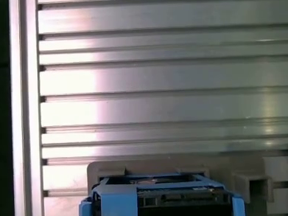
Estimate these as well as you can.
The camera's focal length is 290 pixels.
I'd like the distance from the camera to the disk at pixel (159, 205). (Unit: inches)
8.1 inches.
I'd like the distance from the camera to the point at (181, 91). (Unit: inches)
14.6 inches.
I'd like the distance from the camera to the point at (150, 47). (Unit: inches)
14.8 inches.
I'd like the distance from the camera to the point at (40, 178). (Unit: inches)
13.9 inches.
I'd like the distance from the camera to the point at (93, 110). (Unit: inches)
14.4 inches.
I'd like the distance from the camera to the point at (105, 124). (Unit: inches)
14.3 inches.
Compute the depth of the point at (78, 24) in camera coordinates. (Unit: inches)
14.8 inches.
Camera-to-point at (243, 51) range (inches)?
14.9 inches.
